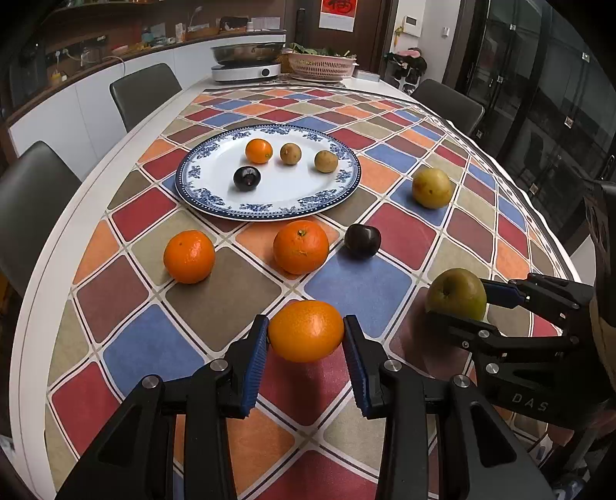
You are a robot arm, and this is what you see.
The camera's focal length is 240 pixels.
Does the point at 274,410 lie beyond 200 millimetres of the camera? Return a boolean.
false
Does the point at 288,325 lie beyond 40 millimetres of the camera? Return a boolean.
true
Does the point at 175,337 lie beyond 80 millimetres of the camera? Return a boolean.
true
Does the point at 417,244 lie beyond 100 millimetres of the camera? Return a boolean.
true
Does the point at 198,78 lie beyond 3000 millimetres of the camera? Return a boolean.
false
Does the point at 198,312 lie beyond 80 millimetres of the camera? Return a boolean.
true
